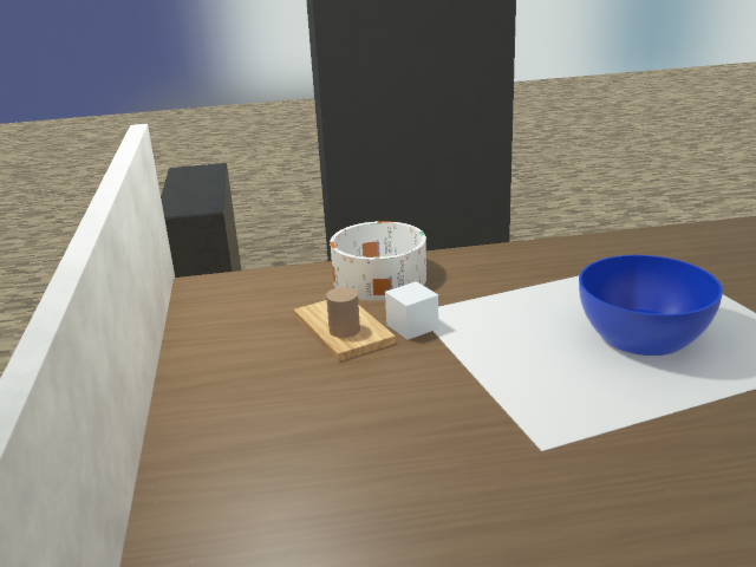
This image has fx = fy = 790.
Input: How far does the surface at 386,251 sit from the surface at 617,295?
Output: 31 centimeters
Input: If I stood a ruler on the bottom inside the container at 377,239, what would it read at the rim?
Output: 5 centimeters
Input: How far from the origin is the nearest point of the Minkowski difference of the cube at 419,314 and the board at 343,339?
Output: 1 centimeter
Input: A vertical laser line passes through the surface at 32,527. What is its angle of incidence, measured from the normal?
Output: 90 deg
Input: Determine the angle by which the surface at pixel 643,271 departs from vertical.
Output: 12 deg
